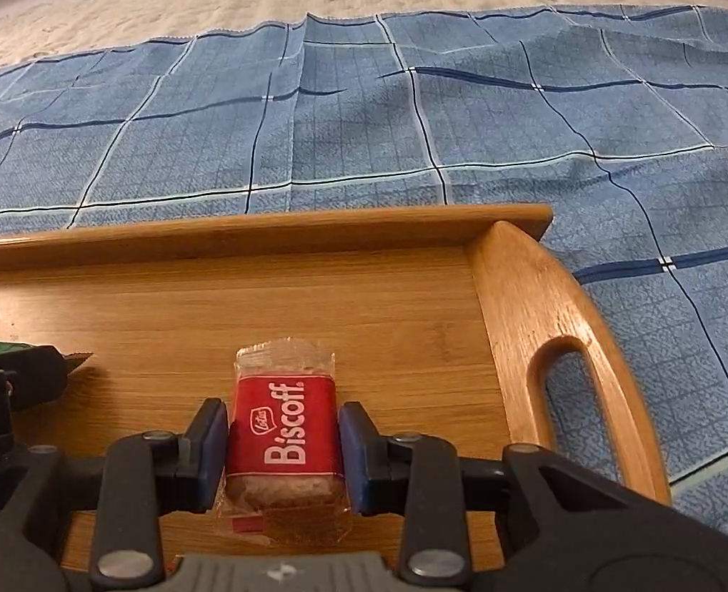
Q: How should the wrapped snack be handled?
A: Hold it gently by its sides so that the contents are not crushed.
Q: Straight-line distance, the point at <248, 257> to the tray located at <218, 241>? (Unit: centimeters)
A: Roughly 1.5 cm.
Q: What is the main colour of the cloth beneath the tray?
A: Blue
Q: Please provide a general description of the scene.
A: A gripper has its two jaws on either side of a small wrapped Biscoff packet above a wooden tray. The tray rests on a checked cloth, and part of a dark object with a pointed tip is visible at the left edge.
